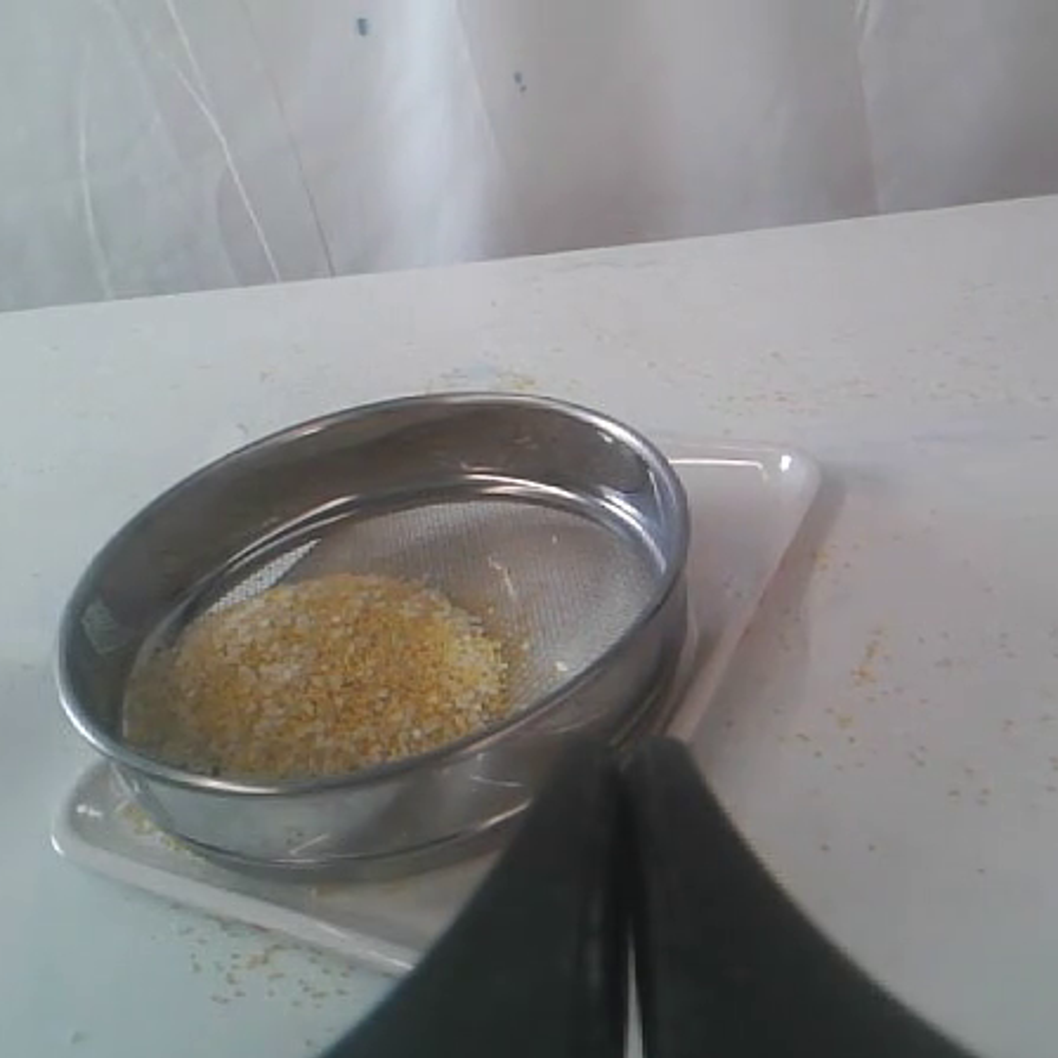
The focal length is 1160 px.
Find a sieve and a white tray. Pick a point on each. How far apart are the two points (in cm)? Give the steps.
Sieve: at (534, 508), depth ≈ 46.9 cm
White tray: at (749, 490), depth ≈ 46.7 cm
Difference in the image plane ≈ 8.7 cm
Depth difference = 46.9 - 46.7 = 0.2 cm
Distance = sqrt(difference in the image plane^2 + depth difference^2) = sqrt(8.7^2 + 0.2^2) = 8.7 cm
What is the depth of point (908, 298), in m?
0.588
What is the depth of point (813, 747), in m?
0.350
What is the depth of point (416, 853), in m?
0.325
